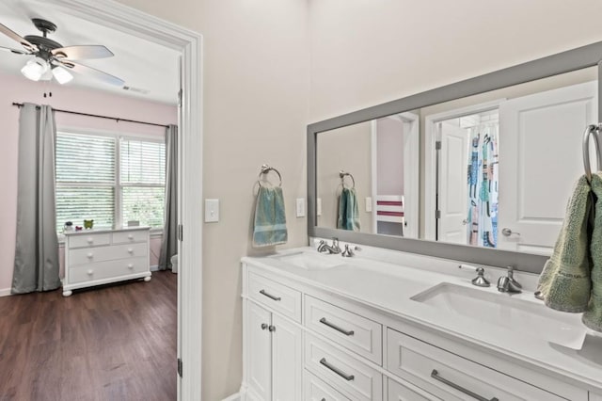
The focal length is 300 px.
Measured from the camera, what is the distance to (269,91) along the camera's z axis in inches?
73.8

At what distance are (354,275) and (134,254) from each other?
3838 mm

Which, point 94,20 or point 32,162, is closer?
point 94,20

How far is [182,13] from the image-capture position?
1.54 meters

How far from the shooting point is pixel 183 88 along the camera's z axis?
1.57m

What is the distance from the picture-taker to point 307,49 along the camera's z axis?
2.08m

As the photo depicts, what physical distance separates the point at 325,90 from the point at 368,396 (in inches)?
66.5

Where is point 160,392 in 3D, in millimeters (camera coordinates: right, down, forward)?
(-891, 1218, 1905)

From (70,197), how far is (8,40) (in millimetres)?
1995

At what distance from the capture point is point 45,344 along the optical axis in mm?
2484

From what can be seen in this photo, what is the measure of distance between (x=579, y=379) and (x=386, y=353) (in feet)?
1.60

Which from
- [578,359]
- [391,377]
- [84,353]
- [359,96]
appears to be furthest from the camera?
[84,353]

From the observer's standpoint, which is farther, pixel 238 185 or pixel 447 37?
pixel 238 185

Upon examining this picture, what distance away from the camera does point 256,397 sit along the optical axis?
1603mm

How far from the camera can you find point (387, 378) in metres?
0.98

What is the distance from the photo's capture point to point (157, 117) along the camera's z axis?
4859mm

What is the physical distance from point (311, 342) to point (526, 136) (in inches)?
46.5

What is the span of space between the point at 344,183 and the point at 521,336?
1271 mm

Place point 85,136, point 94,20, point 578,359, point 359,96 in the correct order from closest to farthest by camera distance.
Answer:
point 578,359 < point 94,20 < point 359,96 < point 85,136

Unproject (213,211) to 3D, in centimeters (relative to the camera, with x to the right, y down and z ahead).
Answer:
(-47, 6, 164)

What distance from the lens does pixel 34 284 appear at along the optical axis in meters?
3.78

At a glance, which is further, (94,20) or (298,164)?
(298,164)

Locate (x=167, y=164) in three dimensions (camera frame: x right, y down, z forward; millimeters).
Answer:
(-2152, -585, 4863)
